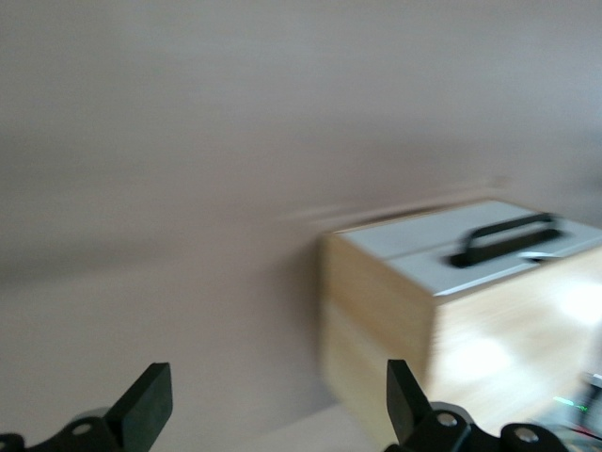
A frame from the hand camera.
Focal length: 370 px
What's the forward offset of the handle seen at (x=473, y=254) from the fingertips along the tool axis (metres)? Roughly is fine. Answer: approx. 0.23 m
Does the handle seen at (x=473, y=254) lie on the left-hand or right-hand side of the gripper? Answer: right
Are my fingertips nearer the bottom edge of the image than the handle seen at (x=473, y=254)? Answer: yes
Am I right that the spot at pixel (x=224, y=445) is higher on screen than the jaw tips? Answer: no
